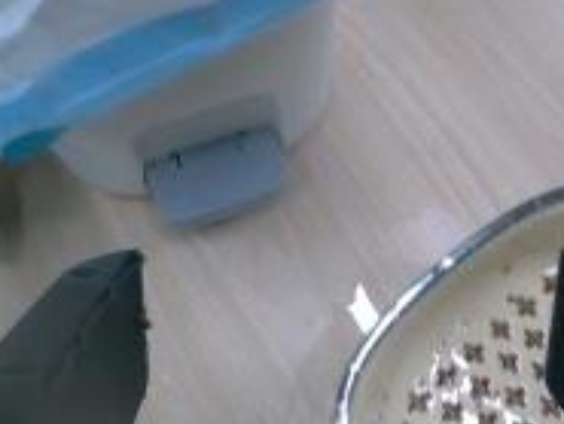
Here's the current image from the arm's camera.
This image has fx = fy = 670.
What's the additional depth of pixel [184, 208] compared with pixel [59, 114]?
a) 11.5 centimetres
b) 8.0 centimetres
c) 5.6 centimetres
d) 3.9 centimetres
a
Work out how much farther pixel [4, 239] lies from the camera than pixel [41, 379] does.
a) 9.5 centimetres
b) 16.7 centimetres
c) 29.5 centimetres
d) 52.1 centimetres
c
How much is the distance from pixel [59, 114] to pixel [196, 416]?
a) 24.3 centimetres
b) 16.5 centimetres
b
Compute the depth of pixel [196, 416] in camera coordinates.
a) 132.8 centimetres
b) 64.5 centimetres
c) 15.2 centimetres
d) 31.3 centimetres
d
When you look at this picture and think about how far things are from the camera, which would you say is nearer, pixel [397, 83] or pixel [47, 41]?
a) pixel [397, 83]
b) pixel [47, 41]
b
